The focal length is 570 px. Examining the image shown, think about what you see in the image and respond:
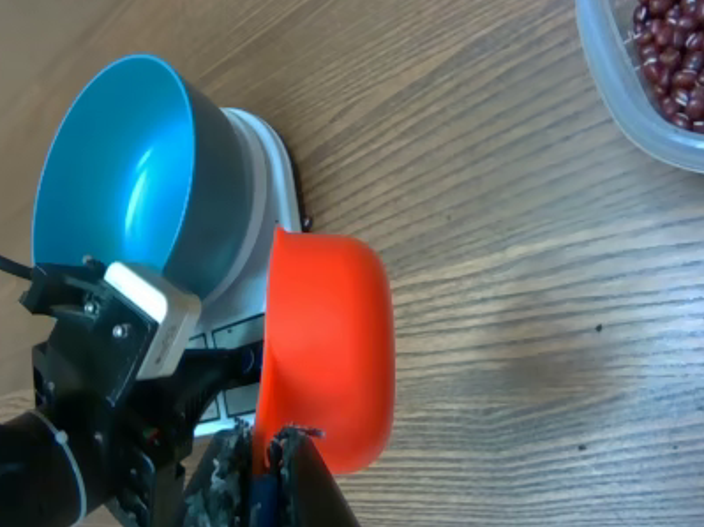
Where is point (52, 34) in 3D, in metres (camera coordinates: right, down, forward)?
(-0.331, -0.254, 0.589)

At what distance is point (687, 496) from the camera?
236 millimetres

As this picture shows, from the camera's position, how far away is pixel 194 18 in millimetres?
477

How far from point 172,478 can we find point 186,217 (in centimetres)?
12.2

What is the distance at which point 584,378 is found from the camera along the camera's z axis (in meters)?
0.263

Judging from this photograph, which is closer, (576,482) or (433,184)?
(576,482)

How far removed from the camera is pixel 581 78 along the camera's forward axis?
0.286m

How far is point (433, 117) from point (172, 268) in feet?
0.546

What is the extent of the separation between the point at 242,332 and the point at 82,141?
172mm

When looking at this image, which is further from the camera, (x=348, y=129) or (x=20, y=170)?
(x=20, y=170)

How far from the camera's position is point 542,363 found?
0.273 metres

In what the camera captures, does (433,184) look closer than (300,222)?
Yes

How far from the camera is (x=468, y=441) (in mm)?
285

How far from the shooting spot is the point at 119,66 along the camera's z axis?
0.330 metres

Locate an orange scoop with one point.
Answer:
[329, 344]

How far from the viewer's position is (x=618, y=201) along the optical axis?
0.878 feet

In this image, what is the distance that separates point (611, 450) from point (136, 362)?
0.655ft

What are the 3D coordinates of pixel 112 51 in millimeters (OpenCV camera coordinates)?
(-242, -214, 549)
